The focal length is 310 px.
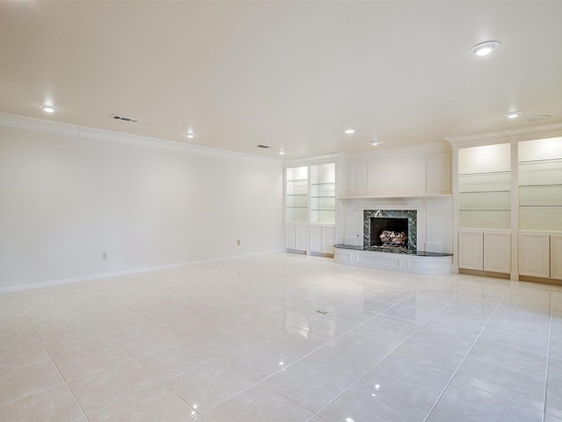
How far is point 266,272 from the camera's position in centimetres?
581

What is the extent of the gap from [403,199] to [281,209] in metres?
3.14

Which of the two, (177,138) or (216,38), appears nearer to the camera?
(216,38)

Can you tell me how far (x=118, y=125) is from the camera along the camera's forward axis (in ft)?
15.7

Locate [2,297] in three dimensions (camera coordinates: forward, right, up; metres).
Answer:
(3.96, -3.66, -1.14)

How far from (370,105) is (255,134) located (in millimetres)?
2191

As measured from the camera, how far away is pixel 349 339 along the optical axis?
289cm

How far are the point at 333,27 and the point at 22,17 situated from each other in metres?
2.15

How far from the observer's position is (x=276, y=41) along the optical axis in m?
2.42

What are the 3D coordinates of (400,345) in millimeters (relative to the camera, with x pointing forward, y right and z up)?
(2791, 1045, -1179)

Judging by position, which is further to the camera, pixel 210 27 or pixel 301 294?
pixel 301 294

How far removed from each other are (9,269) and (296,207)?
605 cm

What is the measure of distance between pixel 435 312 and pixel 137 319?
3323 mm

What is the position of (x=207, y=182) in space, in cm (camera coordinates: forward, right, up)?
(666, -158, 61)

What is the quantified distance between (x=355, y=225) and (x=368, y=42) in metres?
5.20

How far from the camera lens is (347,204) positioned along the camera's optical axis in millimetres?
7381

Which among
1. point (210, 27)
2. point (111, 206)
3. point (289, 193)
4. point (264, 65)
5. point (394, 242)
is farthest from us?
point (289, 193)

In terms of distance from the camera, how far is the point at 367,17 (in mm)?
2151

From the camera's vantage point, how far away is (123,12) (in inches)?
80.7

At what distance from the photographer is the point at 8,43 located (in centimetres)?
239

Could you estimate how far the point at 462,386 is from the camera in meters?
2.17

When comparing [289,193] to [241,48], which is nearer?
[241,48]

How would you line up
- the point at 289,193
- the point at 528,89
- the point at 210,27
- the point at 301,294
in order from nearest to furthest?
the point at 210,27 < the point at 528,89 < the point at 301,294 < the point at 289,193
